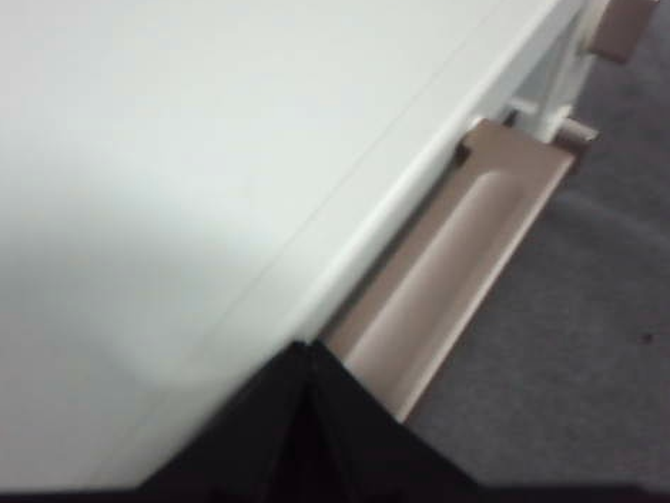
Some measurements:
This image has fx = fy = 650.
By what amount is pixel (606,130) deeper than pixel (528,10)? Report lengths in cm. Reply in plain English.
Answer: Taking pixel (528,10) as the reference, pixel (606,130) is farther away by 25.8 centimeters.
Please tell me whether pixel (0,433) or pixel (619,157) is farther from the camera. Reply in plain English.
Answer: In terms of distance to the camera, between pixel (0,433) and pixel (619,157) the larger belongs to pixel (619,157).
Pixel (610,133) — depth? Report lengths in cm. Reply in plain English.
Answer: Pixel (610,133) has a depth from the camera of 43.4 centimeters.
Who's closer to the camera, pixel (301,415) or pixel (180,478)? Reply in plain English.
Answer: Comparing pixel (301,415) and pixel (180,478), the smaller distance from the camera belongs to pixel (180,478).
